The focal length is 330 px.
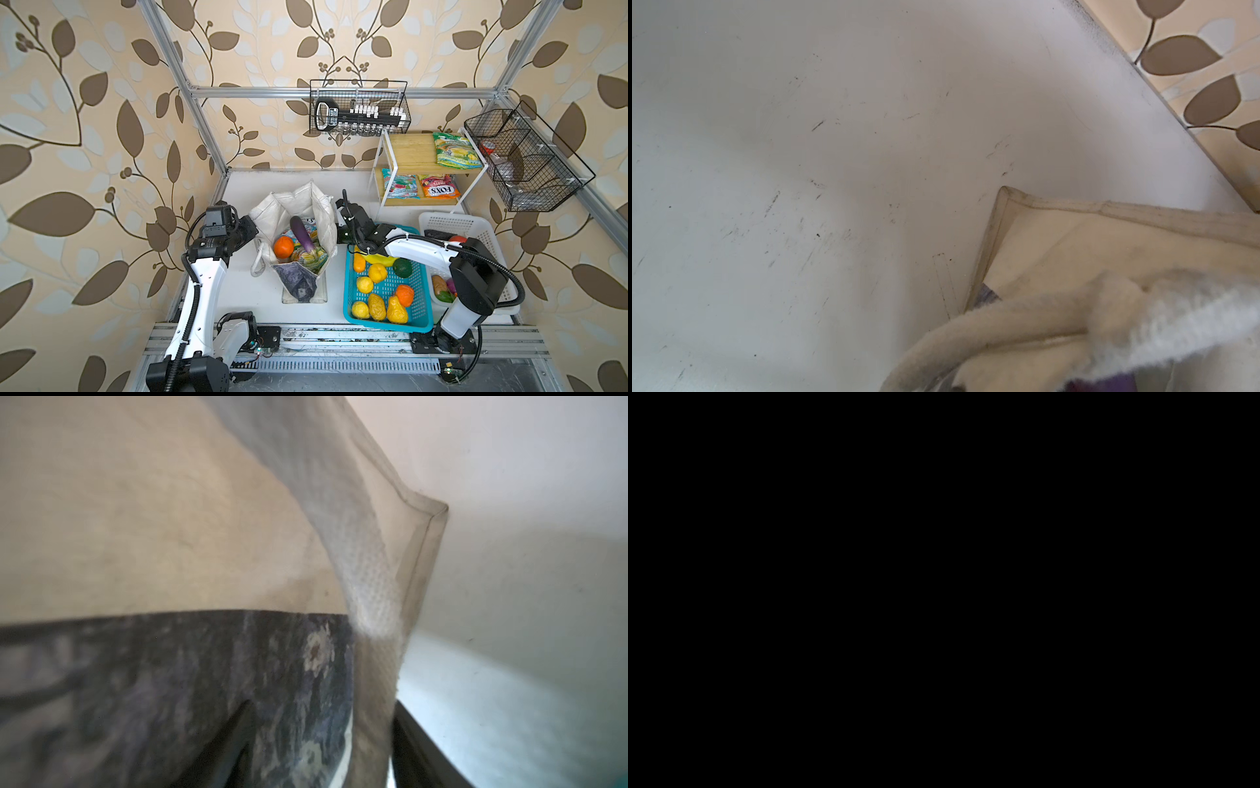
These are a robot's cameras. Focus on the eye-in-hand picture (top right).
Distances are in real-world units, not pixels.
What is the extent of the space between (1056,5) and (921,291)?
378 millimetres

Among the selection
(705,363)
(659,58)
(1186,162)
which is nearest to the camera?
(705,363)

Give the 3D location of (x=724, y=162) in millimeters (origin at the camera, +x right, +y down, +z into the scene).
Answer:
(-155, -20, 248)

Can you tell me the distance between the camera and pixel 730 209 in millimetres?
244

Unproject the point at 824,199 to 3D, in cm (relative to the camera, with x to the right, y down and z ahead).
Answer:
(-9.5, 0.4, 27.0)

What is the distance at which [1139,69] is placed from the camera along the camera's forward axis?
51.5cm

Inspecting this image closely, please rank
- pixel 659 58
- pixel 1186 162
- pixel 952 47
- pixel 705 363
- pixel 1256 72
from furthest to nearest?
pixel 1186 162, pixel 1256 72, pixel 952 47, pixel 659 58, pixel 705 363

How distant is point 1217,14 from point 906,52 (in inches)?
16.28

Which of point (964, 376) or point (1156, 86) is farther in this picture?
point (1156, 86)

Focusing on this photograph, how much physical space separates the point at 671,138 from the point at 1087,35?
0.464m

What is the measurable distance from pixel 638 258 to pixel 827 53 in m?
0.190

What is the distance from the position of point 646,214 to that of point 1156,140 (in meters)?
0.583

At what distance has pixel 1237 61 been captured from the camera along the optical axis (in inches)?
17.29

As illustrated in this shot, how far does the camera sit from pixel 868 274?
0.895ft

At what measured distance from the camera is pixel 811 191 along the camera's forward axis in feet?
0.878

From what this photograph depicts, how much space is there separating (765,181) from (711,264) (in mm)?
64

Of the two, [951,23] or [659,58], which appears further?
[951,23]

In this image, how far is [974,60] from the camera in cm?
35.8

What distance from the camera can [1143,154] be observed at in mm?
461

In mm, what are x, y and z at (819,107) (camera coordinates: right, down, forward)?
(-102, -66, 282)

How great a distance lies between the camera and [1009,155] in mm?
356

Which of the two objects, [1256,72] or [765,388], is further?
[1256,72]

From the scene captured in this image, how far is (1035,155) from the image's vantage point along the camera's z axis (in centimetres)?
37.2
